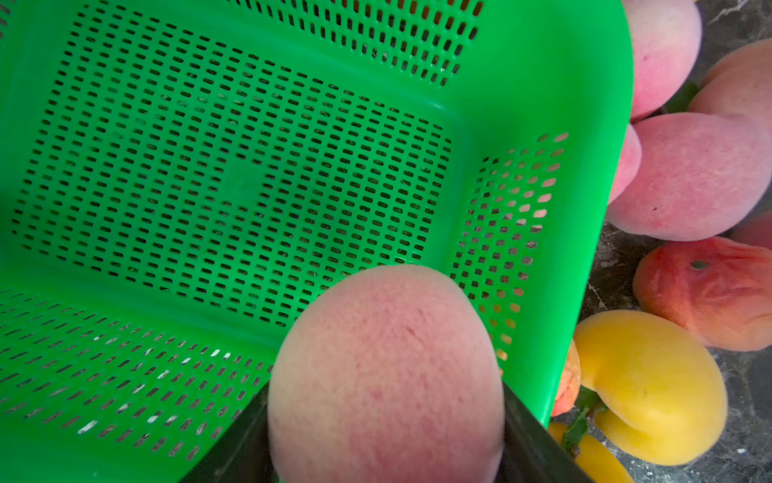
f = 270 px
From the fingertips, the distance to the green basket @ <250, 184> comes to 6.3 in.
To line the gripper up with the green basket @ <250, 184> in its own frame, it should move 3.7 in left and 1.4 in up.
